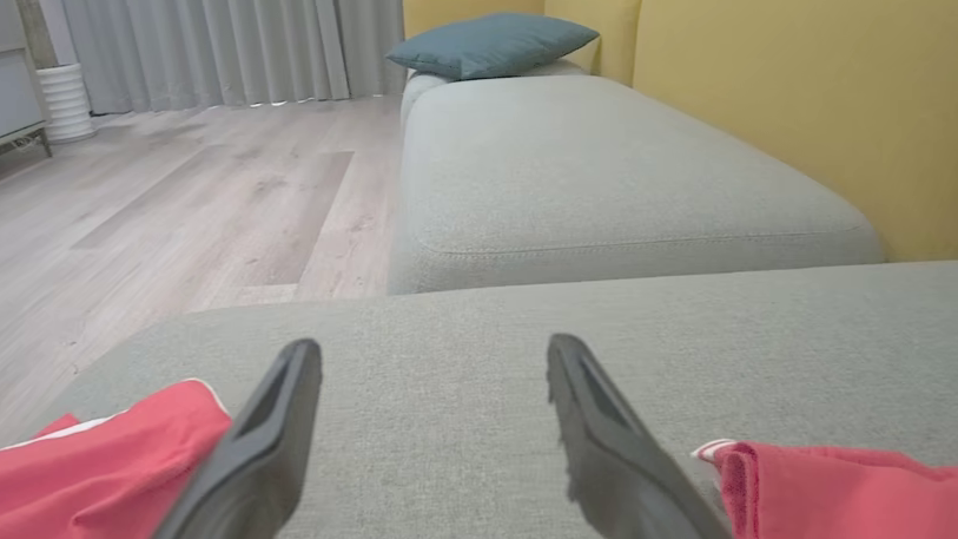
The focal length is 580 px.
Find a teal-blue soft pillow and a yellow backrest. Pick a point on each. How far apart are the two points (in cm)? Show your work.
Teal-blue soft pillow: pixel (501, 45), depth ≈ 160.1 cm
Yellow backrest: pixel (925, 39), depth ≈ 60.5 cm
Offset across the image ≈ 55.4 cm
Depth offset = 160.1 - 60.5 = 99.6 cm
Total distance = √(offset across the image² + depth offset²) = √(55.4² + 99.6²) = 114.0 cm
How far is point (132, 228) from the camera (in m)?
1.730
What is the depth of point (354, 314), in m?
0.451
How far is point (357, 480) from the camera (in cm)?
28.2
